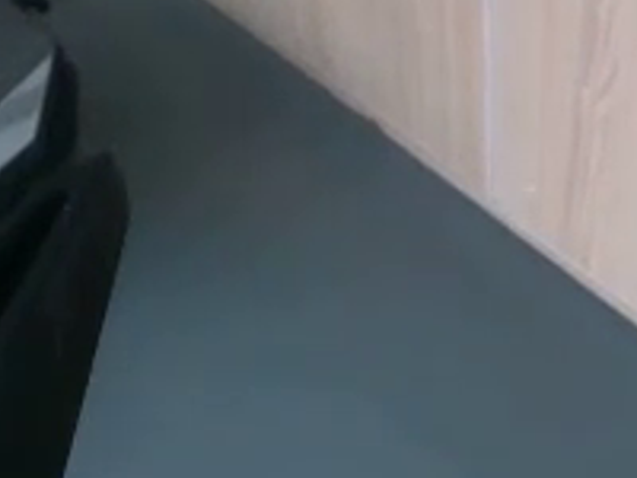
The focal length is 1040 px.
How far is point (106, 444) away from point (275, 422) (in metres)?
0.177

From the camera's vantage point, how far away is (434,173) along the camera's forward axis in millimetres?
1260

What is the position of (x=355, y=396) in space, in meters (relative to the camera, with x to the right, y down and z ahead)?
(0.044, 0.167, 1.103)

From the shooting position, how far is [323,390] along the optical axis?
1.113 m

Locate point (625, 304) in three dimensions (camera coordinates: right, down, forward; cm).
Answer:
(32.6, 7.0, 107.1)

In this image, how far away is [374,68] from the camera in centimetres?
117.9

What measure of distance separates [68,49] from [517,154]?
70.9cm

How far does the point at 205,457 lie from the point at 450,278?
0.330 meters

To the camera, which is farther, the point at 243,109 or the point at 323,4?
the point at 243,109

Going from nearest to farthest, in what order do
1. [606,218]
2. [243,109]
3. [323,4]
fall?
[606,218] → [323,4] → [243,109]

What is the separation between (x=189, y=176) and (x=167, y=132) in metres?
0.084

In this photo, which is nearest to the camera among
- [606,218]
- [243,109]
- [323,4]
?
[606,218]

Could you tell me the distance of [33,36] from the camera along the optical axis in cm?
115.5

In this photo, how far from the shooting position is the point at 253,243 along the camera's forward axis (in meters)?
1.238

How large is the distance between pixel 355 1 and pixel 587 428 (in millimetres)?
512

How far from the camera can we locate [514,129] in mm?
1037

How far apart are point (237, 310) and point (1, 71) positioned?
1.179ft

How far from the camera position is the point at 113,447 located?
110.8 cm

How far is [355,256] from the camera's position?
1.206 metres

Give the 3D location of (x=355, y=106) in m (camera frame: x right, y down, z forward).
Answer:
(0.051, -0.160, 1.275)

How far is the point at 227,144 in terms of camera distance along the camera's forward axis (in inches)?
52.53

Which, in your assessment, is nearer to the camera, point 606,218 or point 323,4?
point 606,218
